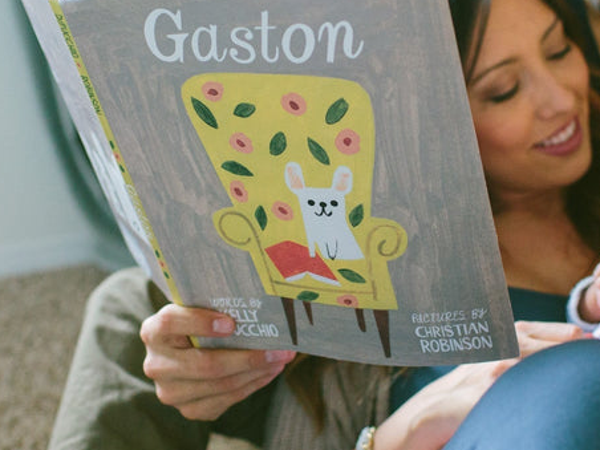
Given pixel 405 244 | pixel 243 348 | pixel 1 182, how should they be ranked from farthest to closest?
pixel 1 182 > pixel 243 348 > pixel 405 244

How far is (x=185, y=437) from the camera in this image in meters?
0.93

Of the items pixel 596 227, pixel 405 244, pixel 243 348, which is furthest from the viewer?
pixel 596 227

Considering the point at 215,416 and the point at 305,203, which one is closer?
the point at 305,203

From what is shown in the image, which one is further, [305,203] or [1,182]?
[1,182]

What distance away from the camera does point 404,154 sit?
557 mm

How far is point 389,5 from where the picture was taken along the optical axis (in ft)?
1.63

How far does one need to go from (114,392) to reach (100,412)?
0.9 inches

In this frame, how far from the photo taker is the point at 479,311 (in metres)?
0.60

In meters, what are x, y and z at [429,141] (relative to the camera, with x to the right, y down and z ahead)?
(0.08, -0.05, 0.55)

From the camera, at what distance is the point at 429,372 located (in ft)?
2.70

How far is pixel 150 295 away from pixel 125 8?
0.46m

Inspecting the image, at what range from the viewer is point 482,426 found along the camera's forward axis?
53cm

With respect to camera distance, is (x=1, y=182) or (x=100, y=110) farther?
(x=1, y=182)

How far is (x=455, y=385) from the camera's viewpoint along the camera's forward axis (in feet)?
2.41

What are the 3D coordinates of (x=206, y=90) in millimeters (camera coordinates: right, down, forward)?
(-59, -84, 578)

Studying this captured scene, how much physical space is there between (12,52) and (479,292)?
147 cm

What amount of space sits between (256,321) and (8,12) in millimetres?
1336

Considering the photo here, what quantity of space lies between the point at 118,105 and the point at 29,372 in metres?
1.04

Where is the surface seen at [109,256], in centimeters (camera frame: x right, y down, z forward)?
(-40, 7, 193)

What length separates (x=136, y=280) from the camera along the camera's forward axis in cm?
98

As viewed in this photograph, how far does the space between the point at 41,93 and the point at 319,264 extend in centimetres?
132

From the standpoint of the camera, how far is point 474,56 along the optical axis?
2.86 ft
